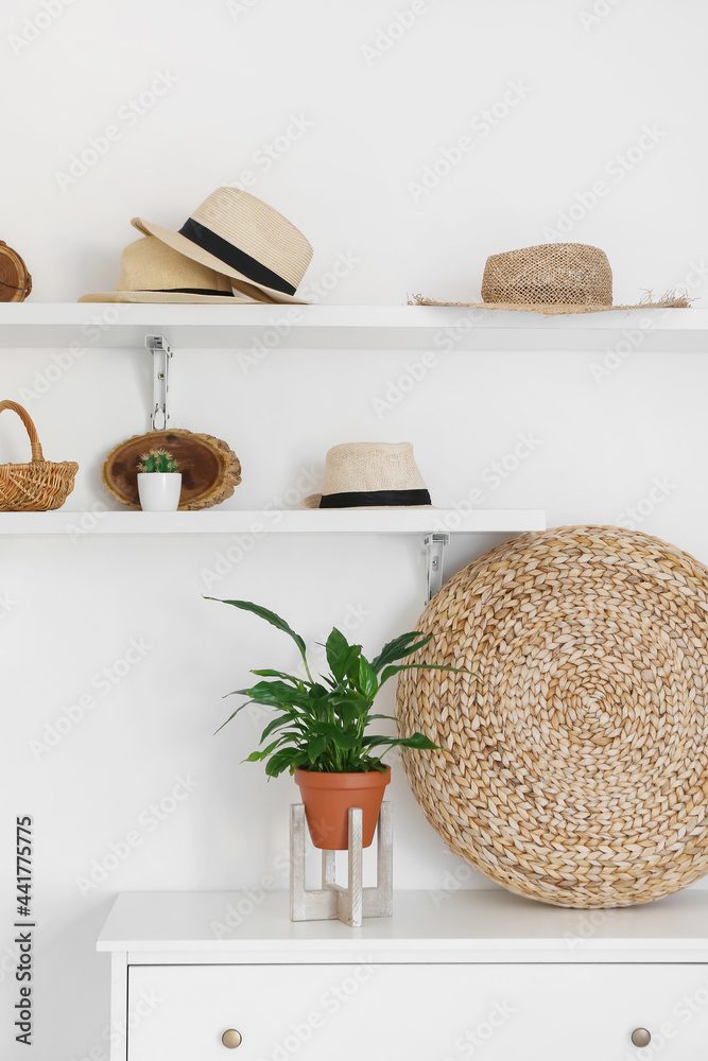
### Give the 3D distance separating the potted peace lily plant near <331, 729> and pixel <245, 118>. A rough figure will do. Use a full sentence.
The real-world distance between the potted peace lily plant near <331, 729> and pixel <245, 118> is approximately 0.9 meters.

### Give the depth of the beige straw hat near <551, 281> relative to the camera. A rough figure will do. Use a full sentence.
Relative to the camera, the beige straw hat near <551, 281> sits at a depth of 1.9 meters.

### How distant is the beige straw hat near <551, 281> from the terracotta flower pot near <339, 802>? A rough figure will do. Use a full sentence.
The 3D distance between the terracotta flower pot near <339, 802> and the beige straw hat near <551, 281> comes to 0.8 meters.

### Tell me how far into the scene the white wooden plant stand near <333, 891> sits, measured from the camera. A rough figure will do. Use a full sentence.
Looking through the camera, the white wooden plant stand near <333, 891> is about 1.9 meters away.

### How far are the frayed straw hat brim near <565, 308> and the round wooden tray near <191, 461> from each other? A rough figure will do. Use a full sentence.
The estimated distance from the round wooden tray near <191, 461> to the frayed straw hat brim near <565, 308> is 0.6 meters.

